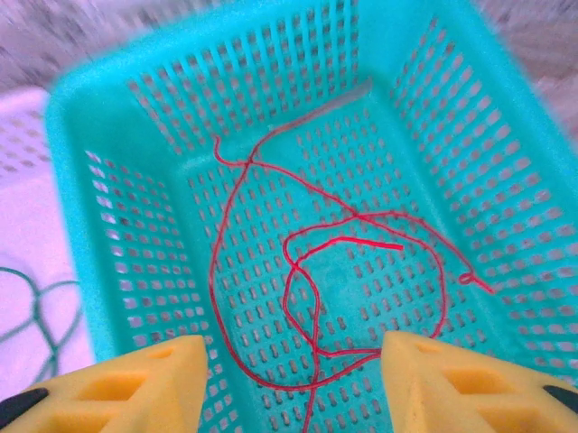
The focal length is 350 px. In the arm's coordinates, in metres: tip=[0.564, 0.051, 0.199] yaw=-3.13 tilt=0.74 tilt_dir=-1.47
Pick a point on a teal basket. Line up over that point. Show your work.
Teal basket: pixel (442, 137)
Going straight down, the gripper lands at: (311, 334)
Error right in the picture ≈ 0.099 m
Error up in the picture ≈ 0.133 m
Picture right, in the arm's axes = (cos(yaw), sin(yaw)) = (cos(-3.13), sin(-3.13)) = (-1.000, -0.012)
Picture up, in the arm's axes = (-sin(yaw), cos(yaw)) = (0.012, -1.000)
Move = error right * picture right + error up * picture up = 0.099 * (-1.000, -0.012) + 0.133 * (0.012, -1.000) = (-0.097, -0.134) m
Goal = tip + move = (0.564, 0.051) + (-0.097, -0.134) = (0.467, -0.083) m
Distance to move = sqrt((-0.097)^2 + (-0.134)^2) = 0.165 m
Lined up to begin with (within 0.02 m)? 0.165 >= 0.02, so no
